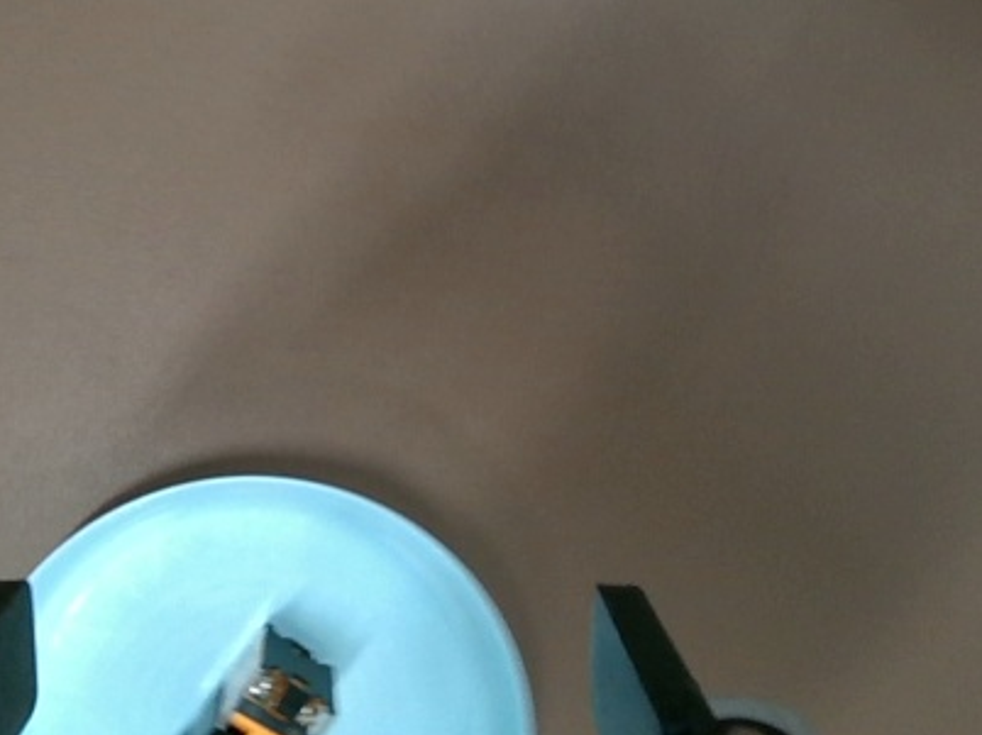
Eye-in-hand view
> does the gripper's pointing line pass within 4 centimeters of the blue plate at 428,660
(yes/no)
no
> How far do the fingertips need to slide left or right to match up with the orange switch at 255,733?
2.7 centimeters left
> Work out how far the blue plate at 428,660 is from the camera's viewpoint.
32.8 centimeters
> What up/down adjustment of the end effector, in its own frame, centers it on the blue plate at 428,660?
8.4 centimeters down
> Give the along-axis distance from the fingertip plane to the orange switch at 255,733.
12.1 centimeters
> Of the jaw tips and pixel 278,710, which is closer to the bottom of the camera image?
pixel 278,710
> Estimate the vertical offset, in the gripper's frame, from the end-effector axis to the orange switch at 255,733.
9.0 centimeters down
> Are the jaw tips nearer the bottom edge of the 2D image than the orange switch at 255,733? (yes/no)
no
